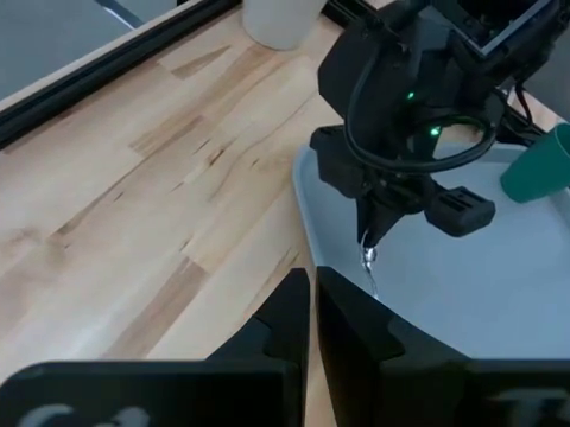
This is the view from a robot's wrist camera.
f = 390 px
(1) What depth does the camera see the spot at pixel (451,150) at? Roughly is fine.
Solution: 56 cm.
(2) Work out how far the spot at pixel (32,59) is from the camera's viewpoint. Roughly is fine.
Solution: 147 cm.
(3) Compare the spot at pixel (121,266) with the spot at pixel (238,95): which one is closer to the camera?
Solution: The spot at pixel (121,266).
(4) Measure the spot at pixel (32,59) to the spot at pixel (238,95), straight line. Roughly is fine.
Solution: 142 cm.
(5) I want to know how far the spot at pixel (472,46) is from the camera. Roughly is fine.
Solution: 25 cm.
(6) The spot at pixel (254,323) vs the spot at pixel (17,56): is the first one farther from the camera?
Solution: No.
